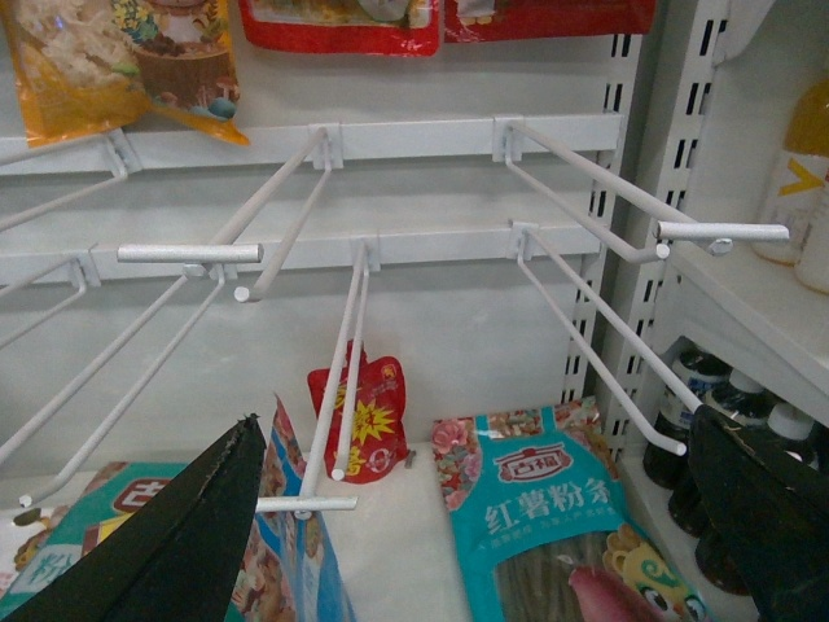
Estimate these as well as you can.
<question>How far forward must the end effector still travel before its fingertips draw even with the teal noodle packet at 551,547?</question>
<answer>Approximately 217 millimeters</answer>
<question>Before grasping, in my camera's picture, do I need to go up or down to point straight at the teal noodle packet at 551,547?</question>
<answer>Down</answer>
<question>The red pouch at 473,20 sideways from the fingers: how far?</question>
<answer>Right 29 millimeters</answer>
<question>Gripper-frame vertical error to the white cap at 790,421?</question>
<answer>Down 217 millimeters</answer>
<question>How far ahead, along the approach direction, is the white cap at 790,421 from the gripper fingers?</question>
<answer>Approximately 249 millimeters</answer>
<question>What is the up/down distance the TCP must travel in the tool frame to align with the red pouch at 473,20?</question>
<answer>Up 69 millimeters</answer>
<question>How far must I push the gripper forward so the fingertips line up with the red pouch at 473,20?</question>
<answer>Approximately 372 millimeters</answer>
